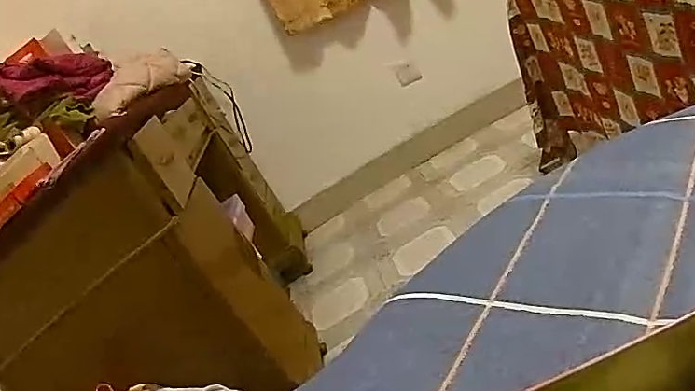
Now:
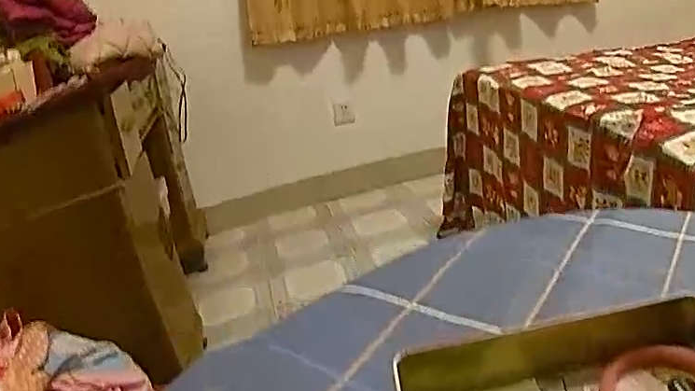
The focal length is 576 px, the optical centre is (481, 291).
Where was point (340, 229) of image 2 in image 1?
[439, 190]
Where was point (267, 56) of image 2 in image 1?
[308, 41]
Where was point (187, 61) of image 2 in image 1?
[228, 71]
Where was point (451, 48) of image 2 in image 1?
out of view
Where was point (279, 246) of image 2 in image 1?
[380, 227]
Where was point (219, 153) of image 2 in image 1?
[292, 151]
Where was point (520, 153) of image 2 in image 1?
[599, 59]
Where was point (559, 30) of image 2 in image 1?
out of view
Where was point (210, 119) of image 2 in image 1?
[271, 121]
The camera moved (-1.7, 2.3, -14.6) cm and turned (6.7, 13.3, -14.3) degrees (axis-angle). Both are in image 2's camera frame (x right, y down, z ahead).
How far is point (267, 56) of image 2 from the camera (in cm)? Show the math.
Match in image 1: (308, 41)
Lens distortion: too large to triangulate
Estimated depth ≈ 197.8 cm
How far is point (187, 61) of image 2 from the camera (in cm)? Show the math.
Match in image 1: (228, 71)
Lens distortion: too large to triangulate
Estimated depth ≈ 184.4 cm
